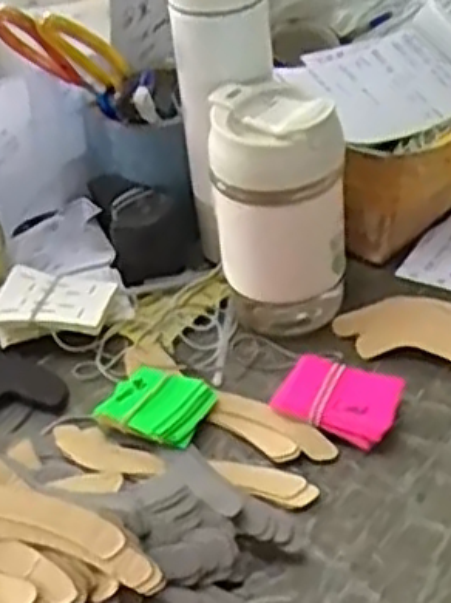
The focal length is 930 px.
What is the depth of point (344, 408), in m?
0.553
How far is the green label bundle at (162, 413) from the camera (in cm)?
57.8
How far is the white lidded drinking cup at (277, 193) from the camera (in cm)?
60.5
